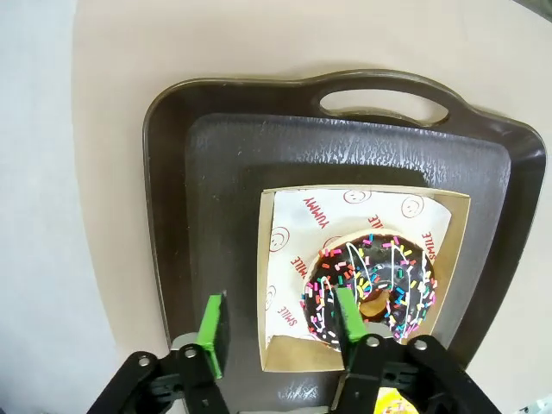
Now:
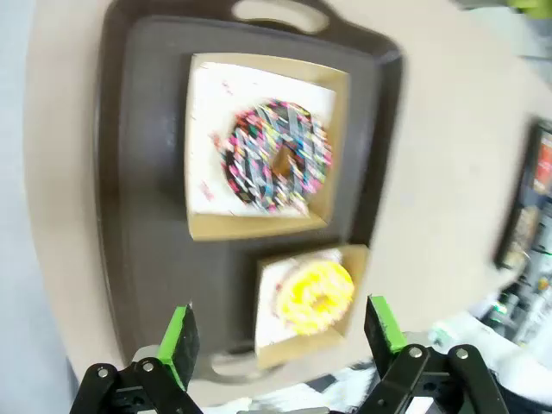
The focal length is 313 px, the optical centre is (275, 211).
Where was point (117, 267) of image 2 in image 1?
hidden
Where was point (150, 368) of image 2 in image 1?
on the gripper
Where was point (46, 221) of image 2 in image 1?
[120, 316]
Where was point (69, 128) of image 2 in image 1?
[133, 242]
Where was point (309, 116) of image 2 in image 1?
[410, 256]
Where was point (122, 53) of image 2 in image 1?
[180, 167]
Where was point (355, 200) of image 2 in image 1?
[461, 316]
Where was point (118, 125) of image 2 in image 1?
[185, 246]
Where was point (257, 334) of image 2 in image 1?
out of view
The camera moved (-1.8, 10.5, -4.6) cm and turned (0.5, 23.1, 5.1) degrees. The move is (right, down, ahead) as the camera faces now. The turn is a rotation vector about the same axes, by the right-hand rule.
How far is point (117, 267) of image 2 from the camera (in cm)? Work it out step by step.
Match in image 1: hidden, so can't triangulate
Depth by eye ≈ 25.5 cm
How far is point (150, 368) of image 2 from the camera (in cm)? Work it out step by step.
Match in image 1: it moves with the camera, so can't triangulate
Depth by eye ≈ 8.8 cm
